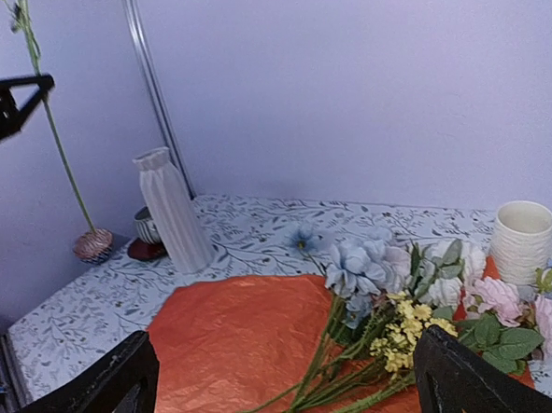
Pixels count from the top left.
> What left/right and up/down correction puts the bouquet at x=349, y=362 dead ahead of the jaws?
(A) right 0.078 metres; up 0.234 metres (B) left 0.078 metres; up 0.234 metres (C) right 0.078 metres; down 0.234 metres (D) left 0.078 metres; down 0.234 metres
C
> Sideways adjustment for the cream mug at x=521, y=245?
(A) left 0.303 metres (B) right 0.303 metres
B
> Tell me the sideways distance I'd have to cover to line up with the orange sheet at x=235, y=338.
(A) left 0.062 metres (B) right 0.062 metres
A
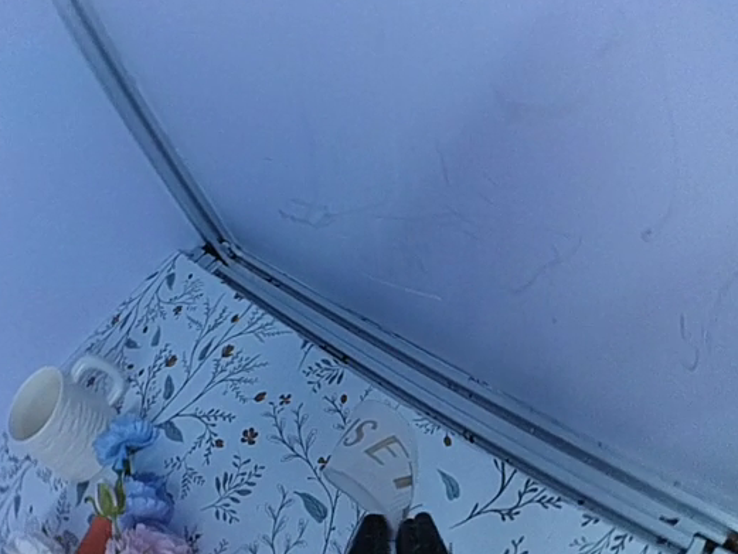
> Sideways adjustment for the cream mug at x=57, y=415?
(A) left 0.303 metres (B) right 0.303 metres
A
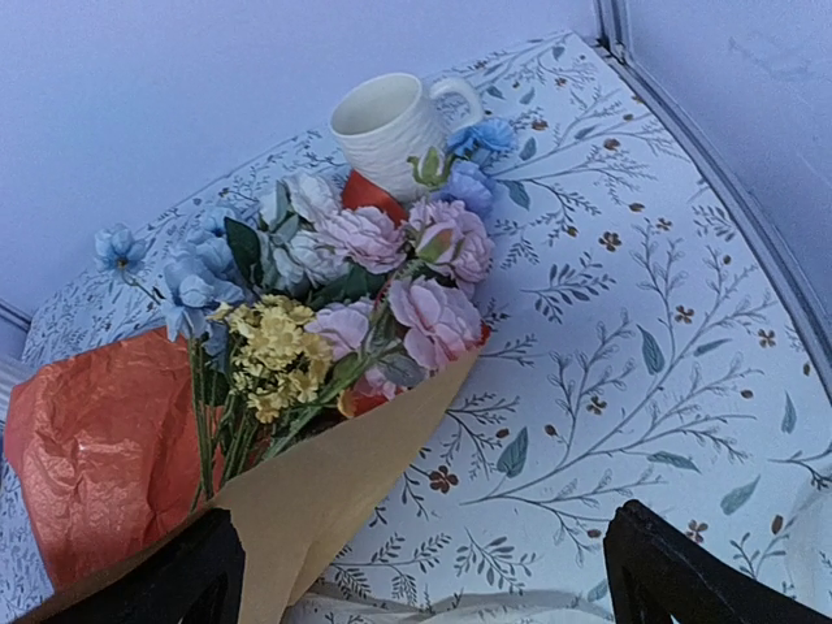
> Sideways adjustment for the cream mug at x=382, y=143?
(A) right 0.028 metres (B) left 0.028 metres
B
